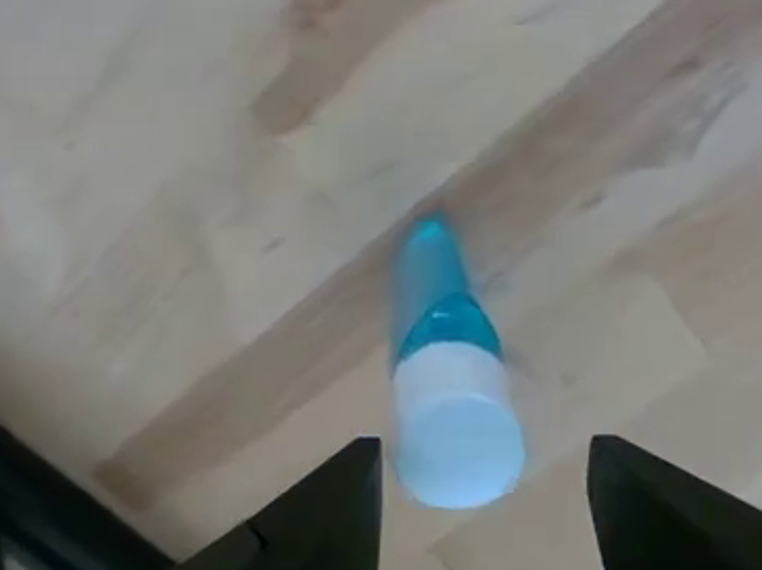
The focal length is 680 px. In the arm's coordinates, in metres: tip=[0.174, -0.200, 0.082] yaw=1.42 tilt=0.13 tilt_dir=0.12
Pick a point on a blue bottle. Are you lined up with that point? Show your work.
Blue bottle: pixel (458, 406)
Going straight down, the gripper lands at: (481, 458)
Error right in the picture ~ -0.004 m
Error up in the picture ~ 0.009 m
Picture right, in the arm's axes = (cos(yaw), sin(yaw)) = (cos(1.42), sin(1.42)) = (0.150, 0.989)
Picture up, in the arm's axes = (-sin(yaw), cos(yaw)) = (-0.989, 0.150)
Move = error right * picture right + error up * picture up = -0.004 * (0.150, 0.989) + 0.009 * (-0.989, 0.150) = (-0.010, -0.003) m
New position = tip + move = (0.174, -0.200) + (-0.010, -0.003) = (0.164, -0.203) m
Length of the move = sqrt((-0.010)**2 + (-0.003)**2) = 0.010 m
Lined up (within 0.02 m)? 0.010 < 0.02, so yes
